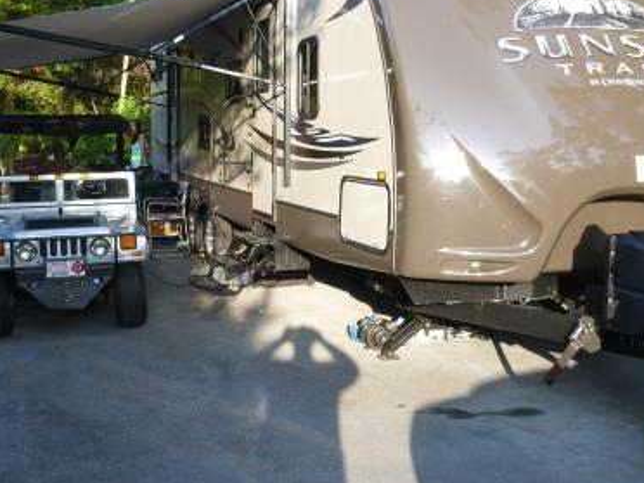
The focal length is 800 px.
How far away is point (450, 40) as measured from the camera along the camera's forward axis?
5070 mm

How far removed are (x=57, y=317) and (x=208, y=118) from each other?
3.65 metres

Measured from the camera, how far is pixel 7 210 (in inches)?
301

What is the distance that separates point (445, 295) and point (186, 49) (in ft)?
22.7

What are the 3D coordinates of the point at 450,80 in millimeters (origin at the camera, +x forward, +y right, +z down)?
(5002, 799, -1002)

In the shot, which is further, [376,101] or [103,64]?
[103,64]

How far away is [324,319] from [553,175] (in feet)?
9.90

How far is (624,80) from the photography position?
5.18 meters

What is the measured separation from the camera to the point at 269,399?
5365 millimetres

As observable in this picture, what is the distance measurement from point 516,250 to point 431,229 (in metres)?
0.52

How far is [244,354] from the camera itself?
6.36m

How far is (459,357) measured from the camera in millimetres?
6281

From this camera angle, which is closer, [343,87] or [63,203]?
[343,87]

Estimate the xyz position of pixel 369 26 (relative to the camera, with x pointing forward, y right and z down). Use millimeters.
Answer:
(5367, 320, -1446)

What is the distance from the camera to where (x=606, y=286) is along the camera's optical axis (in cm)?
470

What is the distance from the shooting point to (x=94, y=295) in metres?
6.75

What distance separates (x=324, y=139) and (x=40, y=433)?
2954 mm

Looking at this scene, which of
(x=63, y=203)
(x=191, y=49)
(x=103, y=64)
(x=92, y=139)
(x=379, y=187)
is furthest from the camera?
(x=103, y=64)

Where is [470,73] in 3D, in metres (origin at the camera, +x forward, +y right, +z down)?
(5.01, 0.92, -1.04)

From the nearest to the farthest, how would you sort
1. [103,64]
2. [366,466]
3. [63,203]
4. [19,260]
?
[366,466] → [19,260] → [63,203] → [103,64]

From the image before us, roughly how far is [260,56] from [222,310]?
8.28 ft

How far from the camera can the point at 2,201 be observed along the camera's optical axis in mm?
7706

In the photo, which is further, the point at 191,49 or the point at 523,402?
the point at 191,49
